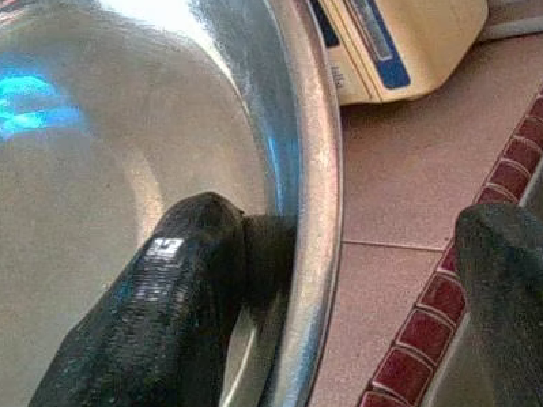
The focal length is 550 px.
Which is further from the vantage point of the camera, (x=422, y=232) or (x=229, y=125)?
(x=422, y=232)

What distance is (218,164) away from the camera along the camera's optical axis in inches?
4.90

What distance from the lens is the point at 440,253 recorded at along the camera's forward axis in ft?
0.78

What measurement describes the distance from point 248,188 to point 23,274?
0.07m

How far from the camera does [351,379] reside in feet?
0.68

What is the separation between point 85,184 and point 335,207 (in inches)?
3.56

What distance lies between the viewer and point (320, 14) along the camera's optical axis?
311 mm

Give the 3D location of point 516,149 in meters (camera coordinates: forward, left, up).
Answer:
(0.266, -0.123, 0.028)

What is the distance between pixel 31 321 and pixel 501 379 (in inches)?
4.37

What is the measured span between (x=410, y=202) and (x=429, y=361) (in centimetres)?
9.7

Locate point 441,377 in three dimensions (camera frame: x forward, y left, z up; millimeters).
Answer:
(204, -64, -66)

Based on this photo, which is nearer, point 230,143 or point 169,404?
point 169,404

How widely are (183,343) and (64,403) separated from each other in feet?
0.04

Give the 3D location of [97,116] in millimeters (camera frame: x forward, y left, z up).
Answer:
(149, 46, 23)

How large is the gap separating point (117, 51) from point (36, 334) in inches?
2.93

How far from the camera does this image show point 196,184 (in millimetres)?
127

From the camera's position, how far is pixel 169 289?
0.226ft

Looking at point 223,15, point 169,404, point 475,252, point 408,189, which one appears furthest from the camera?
point 408,189

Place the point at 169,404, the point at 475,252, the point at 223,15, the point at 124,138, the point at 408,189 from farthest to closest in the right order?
the point at 408,189 > the point at 124,138 > the point at 223,15 > the point at 475,252 > the point at 169,404

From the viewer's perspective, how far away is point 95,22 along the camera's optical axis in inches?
5.99

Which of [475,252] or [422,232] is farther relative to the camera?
[422,232]

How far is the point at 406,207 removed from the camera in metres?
0.28

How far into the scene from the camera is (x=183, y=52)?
13.4 cm
